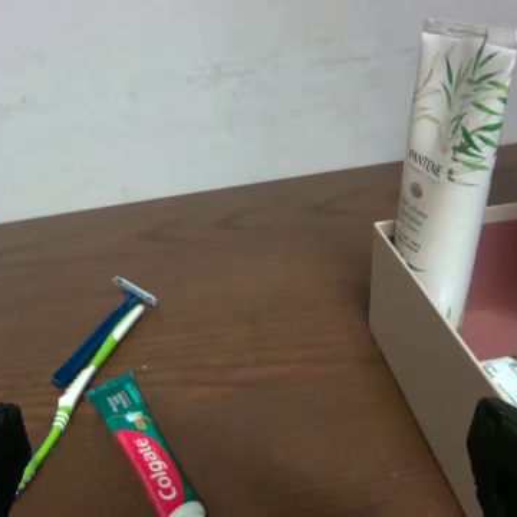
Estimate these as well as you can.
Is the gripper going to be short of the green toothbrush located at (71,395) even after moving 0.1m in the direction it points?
yes
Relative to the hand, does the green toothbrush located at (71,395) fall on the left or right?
To center on the green toothbrush located at (71,395), the arm must translate left.
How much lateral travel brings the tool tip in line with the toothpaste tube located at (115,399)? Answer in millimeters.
Measured left/right from the fingertips, the toothpaste tube located at (115,399) sits 81mm to the left.
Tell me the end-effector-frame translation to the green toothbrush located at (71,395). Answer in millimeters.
The hand-frame displacement from the fingertips to the green toothbrush located at (71,395) is 114mm to the left, 154mm down and 176mm forward.
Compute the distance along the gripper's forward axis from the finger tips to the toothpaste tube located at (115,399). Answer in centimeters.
Along where the gripper points, the separation between its tips and the toothpaste tube located at (115,399) is 16.8cm.
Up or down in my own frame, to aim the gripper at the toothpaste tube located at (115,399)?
For pointing at the toothpaste tube located at (115,399), the required vertical shift in the tool frame is down.
